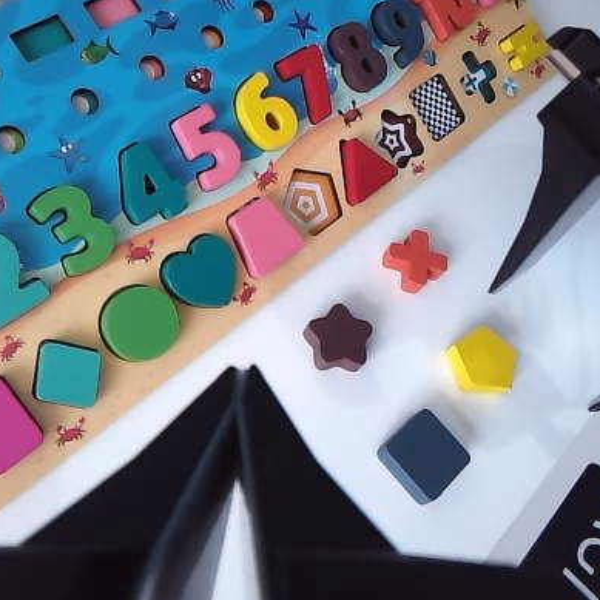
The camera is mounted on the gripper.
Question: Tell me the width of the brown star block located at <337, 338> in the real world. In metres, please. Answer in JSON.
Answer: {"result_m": 0.032}

